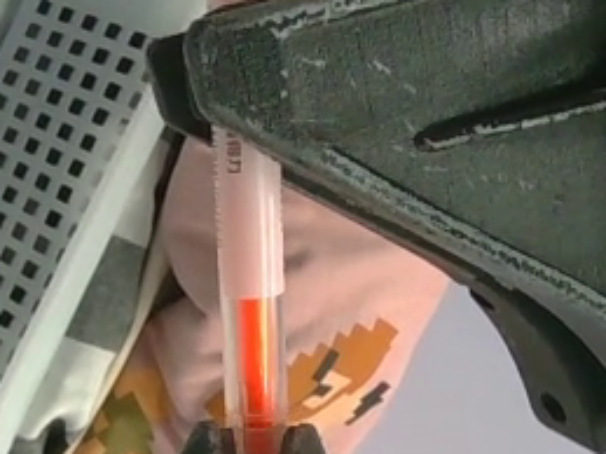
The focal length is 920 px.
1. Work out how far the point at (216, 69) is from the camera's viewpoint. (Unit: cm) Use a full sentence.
Measured from the camera, the point at (216, 69) is 12.3 centimetres away.
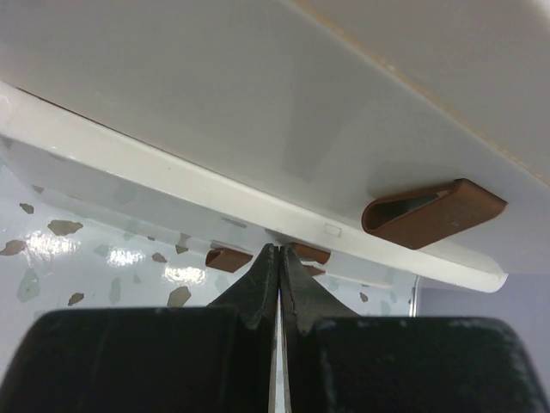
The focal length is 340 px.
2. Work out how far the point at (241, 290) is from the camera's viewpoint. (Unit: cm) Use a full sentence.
Measured from the camera, the point at (241, 290) is 9.3 centimetres away.
